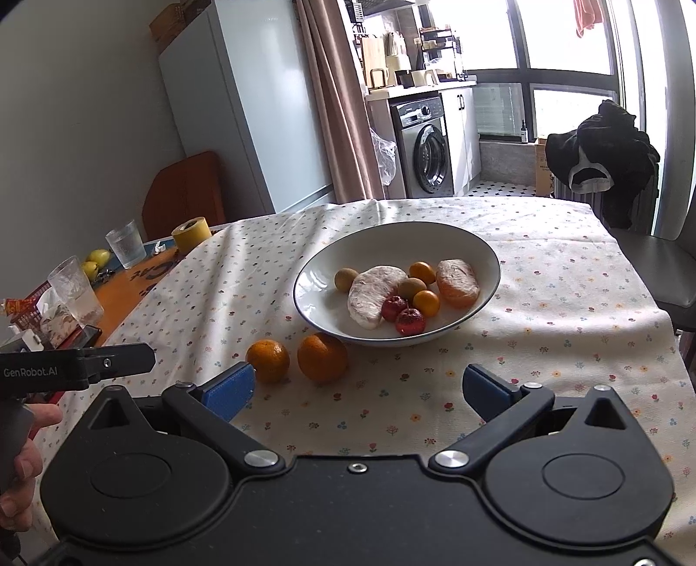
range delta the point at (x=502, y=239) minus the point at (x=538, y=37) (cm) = -127
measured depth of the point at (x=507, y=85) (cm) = 214
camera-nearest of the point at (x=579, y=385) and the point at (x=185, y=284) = point at (x=579, y=385)
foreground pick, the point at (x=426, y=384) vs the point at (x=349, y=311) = point at (x=426, y=384)
